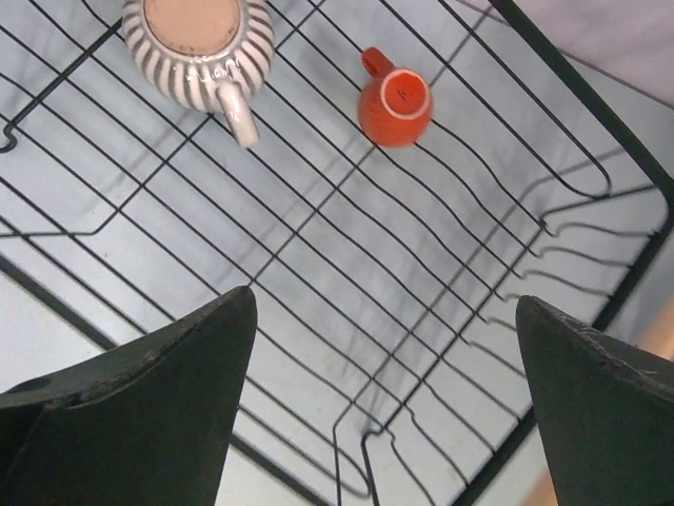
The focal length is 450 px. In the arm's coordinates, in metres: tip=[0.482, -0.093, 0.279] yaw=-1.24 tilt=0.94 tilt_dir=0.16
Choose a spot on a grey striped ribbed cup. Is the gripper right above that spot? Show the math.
Grey striped ribbed cup: pixel (198, 41)
Going straight down, the gripper lands at: (322, 288)
Gap right in the image ~ -0.088 m
Gap up in the image ~ 0.165 m
Image right, in the arm's axes = (cos(yaw), sin(yaw)) = (cos(-1.24), sin(-1.24)) = (0.325, -0.946)
Image up, in the arm's axes = (-sin(yaw), cos(yaw)) = (0.946, 0.325)
Move = gap right * image right + gap up * image up = -0.088 * (0.325, -0.946) + 0.165 * (0.946, 0.325) = (0.127, 0.137) m
Target = tip + move = (0.482, -0.093) + (0.127, 0.137) = (0.609, 0.044) m
Distance to move = sqrt(0.127**2 + 0.137**2) = 0.187 m
Lined up (within 0.02 m)? 0.187 >= 0.02, so no
